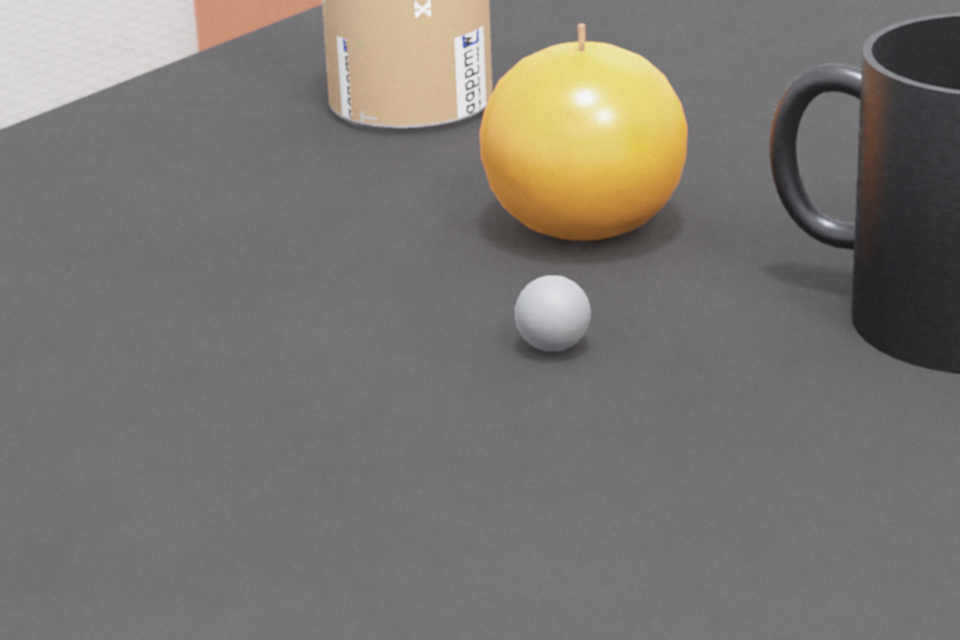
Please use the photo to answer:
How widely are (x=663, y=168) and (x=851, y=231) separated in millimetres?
79

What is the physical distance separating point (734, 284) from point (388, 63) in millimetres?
216

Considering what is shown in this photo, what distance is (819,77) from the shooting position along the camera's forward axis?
77.6cm

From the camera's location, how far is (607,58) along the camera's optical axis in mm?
836

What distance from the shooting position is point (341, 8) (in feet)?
3.149

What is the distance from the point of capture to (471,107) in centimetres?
98.1

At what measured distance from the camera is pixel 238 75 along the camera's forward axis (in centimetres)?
105.4

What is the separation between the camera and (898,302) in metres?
0.753

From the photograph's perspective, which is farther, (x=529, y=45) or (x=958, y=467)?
(x=529, y=45)

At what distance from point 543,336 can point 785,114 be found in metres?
0.120

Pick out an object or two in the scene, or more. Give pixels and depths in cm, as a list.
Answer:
- mug [893,186]: 73.9 cm

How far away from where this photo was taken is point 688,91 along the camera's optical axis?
3.319ft

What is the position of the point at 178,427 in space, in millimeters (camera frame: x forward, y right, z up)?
(736, -101, -36)

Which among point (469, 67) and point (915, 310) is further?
point (469, 67)

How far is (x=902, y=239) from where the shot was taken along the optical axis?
2.436 ft

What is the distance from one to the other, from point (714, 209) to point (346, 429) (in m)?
0.223

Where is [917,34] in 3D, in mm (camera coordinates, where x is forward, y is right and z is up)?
(778, 154, 101)
